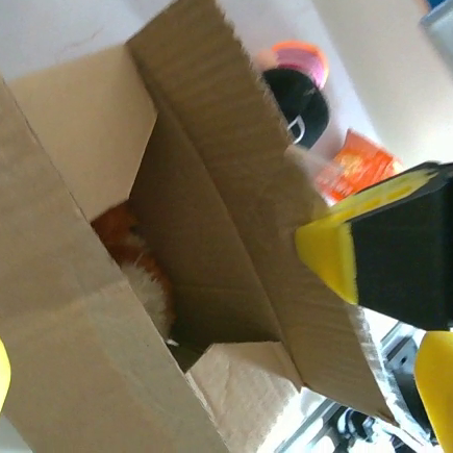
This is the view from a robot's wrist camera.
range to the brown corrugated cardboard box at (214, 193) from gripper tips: 5 inches
